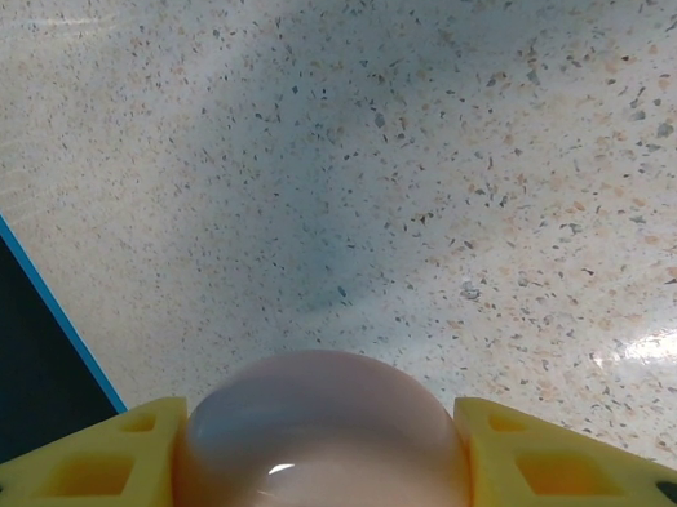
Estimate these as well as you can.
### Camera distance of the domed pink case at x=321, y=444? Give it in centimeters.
About 7.3 centimeters from the camera.

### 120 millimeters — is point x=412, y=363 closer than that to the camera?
no

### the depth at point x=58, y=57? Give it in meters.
It's 0.289 meters away.

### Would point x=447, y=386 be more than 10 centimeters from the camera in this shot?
yes

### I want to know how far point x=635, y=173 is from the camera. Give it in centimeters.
I'd estimate 14.0 centimeters.

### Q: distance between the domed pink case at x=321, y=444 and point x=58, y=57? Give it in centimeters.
approx 30.8 centimeters

